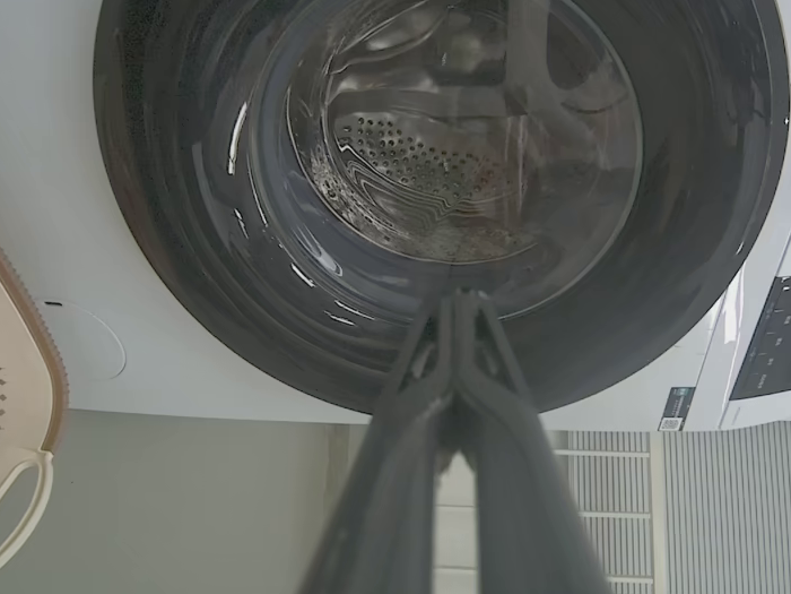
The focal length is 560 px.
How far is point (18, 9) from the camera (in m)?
0.388
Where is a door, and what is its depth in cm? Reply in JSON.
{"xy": [176, 165], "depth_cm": 42.2}
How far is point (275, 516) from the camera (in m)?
1.329
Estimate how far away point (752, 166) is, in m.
0.390
